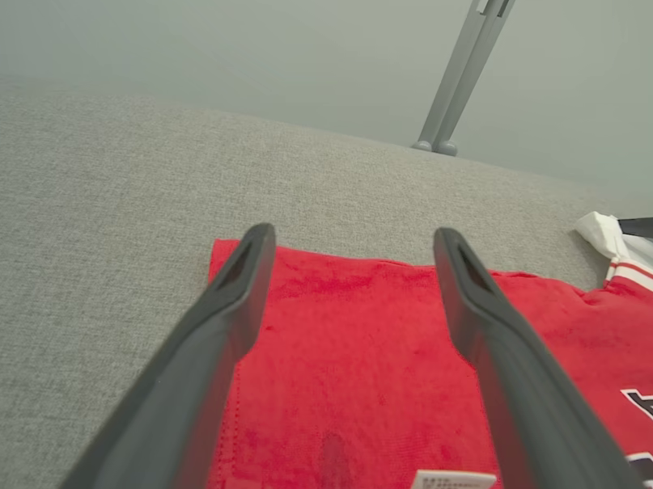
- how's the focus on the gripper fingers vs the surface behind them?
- fingers blurry, surface sharper
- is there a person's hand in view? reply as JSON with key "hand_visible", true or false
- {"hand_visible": false}
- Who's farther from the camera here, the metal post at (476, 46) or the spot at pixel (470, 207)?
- The metal post at (476, 46) is the farther one.
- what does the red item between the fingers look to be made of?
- fabric
